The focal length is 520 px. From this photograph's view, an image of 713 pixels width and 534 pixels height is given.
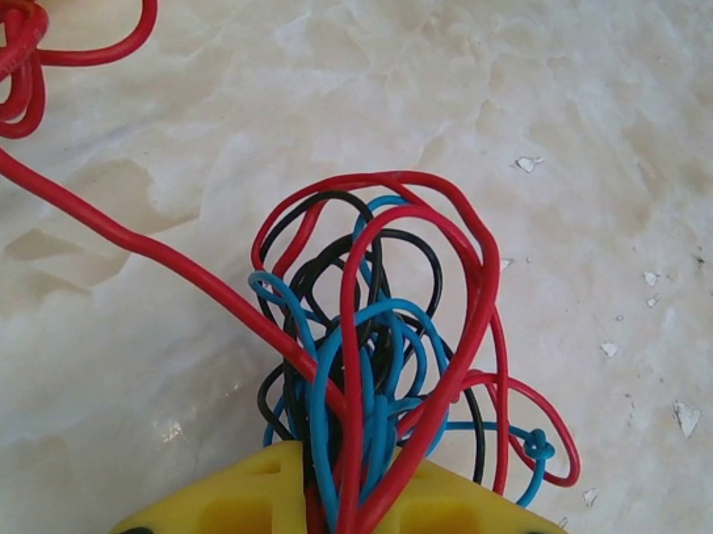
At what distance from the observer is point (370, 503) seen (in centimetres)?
6.3

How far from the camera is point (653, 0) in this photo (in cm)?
32.2

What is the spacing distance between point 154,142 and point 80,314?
53 mm

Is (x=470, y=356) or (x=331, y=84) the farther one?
(x=331, y=84)

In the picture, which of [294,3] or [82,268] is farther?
[294,3]

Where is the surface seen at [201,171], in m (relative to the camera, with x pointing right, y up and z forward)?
(-0.044, 0.027, 0.145)

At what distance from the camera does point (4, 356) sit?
0.107 meters

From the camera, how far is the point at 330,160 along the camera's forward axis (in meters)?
0.167

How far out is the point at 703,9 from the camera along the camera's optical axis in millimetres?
352

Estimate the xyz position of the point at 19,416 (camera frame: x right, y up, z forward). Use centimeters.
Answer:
(-7.2, -3.2, 10.4)

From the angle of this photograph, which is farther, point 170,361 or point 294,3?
point 294,3

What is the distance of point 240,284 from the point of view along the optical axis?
0.138 m

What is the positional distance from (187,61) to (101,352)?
0.092 metres

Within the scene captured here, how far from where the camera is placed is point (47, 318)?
0.114 m

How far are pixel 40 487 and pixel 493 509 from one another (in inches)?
3.59

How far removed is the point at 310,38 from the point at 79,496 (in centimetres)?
15.7

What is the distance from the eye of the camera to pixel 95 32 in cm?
14.6

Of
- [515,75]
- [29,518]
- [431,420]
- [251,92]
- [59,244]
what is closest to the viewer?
[431,420]

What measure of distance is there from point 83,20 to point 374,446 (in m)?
0.145

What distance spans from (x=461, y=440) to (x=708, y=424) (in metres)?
0.118

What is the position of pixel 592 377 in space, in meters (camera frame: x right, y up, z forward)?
(0.083, -0.039, 0.184)

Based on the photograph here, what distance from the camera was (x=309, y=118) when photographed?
17.0 cm

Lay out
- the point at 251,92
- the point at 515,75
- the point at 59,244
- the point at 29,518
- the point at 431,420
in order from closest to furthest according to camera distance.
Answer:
1. the point at 431,420
2. the point at 29,518
3. the point at 59,244
4. the point at 251,92
5. the point at 515,75
